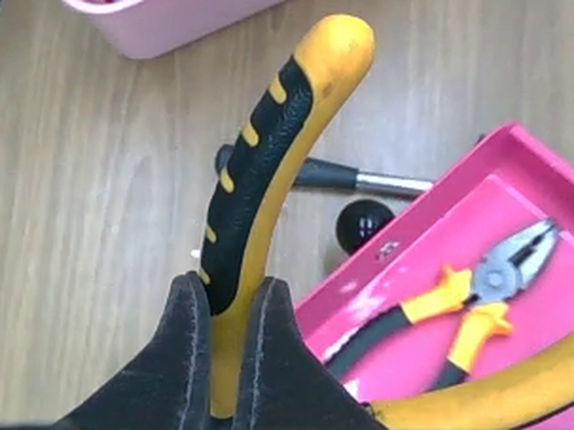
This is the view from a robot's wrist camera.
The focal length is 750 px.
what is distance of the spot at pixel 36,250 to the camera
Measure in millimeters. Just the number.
429
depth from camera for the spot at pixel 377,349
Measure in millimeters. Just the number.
355
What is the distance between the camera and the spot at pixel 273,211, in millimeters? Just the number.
130
